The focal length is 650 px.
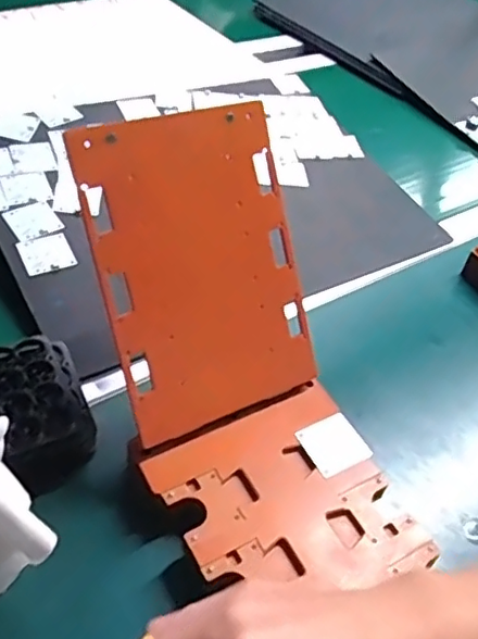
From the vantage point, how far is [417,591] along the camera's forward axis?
0.32 metres

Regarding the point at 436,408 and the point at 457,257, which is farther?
the point at 457,257

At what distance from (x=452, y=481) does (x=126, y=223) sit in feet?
1.12

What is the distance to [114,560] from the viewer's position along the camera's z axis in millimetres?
481

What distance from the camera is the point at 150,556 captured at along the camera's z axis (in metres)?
0.48

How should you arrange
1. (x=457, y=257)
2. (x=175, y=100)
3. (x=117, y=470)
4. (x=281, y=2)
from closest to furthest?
(x=117, y=470) → (x=457, y=257) → (x=175, y=100) → (x=281, y=2)

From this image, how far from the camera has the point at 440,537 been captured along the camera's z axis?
518 millimetres

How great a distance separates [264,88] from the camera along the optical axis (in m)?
0.88

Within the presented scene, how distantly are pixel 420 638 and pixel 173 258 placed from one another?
29.0 cm

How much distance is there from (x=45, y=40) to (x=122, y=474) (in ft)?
2.13

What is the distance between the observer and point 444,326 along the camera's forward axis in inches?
26.33

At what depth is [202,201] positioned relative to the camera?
48.5 centimetres

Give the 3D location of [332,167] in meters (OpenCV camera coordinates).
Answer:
(0.117, -0.189, 0.802)

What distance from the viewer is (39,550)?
15.62 inches

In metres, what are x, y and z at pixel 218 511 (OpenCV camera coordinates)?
(-0.014, 0.136, 0.475)

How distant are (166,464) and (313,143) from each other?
503 millimetres

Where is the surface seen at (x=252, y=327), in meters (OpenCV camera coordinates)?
(0.011, 0.006, 0.517)

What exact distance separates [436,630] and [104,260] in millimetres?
300

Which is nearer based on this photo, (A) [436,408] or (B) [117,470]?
(B) [117,470]

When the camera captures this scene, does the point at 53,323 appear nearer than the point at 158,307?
No

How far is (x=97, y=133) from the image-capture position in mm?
441

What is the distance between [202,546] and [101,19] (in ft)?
2.61

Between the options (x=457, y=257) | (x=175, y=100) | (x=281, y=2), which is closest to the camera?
(x=457, y=257)
